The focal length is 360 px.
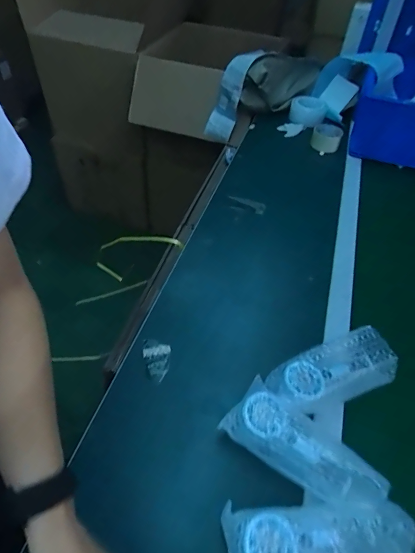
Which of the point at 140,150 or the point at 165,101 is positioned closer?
the point at 165,101

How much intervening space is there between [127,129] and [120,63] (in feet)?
0.734

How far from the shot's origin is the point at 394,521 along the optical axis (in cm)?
38.1

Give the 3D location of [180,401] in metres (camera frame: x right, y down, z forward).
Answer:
(-0.040, 0.187, 0.545)

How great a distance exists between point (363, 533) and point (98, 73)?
1.488 metres

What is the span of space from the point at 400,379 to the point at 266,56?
3.288 feet

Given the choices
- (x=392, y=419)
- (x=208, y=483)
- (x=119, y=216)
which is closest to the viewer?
(x=208, y=483)

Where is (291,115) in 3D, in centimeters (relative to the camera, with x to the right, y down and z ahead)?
(25.9, -49.9, 113.0)

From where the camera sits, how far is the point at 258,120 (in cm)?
118.7

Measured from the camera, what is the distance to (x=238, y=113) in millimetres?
1159

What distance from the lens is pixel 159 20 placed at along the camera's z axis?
1227mm

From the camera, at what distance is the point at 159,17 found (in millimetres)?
1221

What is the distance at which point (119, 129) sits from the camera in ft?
4.669

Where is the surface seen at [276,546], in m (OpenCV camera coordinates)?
(0.070, 0.277, 0.373)

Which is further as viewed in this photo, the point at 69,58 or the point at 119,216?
the point at 119,216

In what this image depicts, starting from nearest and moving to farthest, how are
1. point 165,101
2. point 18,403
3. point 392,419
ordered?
point 18,403 → point 392,419 → point 165,101

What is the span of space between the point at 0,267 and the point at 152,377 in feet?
1.042

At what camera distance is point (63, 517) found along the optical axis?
314 millimetres

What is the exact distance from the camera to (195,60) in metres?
1.216

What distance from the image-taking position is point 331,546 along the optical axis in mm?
381

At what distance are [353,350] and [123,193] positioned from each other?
1.321m

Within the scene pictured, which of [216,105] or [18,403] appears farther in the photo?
[216,105]

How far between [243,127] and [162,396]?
2.922ft
